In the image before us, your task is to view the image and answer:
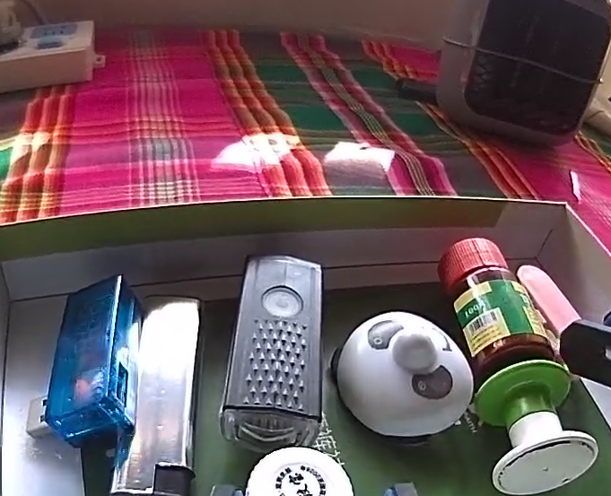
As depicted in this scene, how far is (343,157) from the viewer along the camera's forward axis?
0.303m

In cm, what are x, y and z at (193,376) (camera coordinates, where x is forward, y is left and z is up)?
(16.3, 3.4, -3.8)

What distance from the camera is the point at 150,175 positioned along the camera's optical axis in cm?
26.4

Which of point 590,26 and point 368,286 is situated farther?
point 590,26

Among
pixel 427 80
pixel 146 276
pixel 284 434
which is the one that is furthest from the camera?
pixel 427 80

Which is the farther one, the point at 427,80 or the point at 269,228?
the point at 427,80

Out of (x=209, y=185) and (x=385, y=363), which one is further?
(x=209, y=185)

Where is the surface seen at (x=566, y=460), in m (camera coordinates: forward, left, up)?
(0.144, -0.079, -0.061)

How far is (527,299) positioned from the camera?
18.6 centimetres

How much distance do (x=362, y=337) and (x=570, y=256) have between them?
0.407ft

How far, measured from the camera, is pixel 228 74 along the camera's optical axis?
1.274 ft

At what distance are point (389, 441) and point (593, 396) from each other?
96 mm

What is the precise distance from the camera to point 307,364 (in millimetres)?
156

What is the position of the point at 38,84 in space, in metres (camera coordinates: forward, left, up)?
(0.336, 0.179, 0.119)

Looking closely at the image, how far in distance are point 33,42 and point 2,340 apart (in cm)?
26.9

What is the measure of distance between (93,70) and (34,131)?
104 millimetres

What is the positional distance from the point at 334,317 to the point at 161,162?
12.7cm

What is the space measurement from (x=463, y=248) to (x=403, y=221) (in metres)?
0.026

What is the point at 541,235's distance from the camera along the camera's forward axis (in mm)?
250

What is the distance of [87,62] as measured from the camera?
34.7 centimetres

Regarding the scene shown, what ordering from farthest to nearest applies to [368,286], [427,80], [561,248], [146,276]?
1. [427,80]
2. [561,248]
3. [368,286]
4. [146,276]

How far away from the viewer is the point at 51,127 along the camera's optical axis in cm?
29.5

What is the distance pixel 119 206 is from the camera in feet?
0.793
